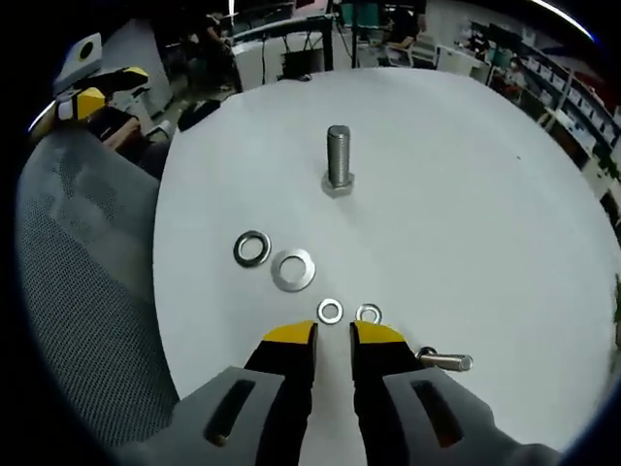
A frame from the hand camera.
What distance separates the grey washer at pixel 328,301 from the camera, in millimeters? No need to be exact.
146 millimeters

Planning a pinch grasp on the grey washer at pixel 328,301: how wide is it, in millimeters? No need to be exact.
18 millimeters

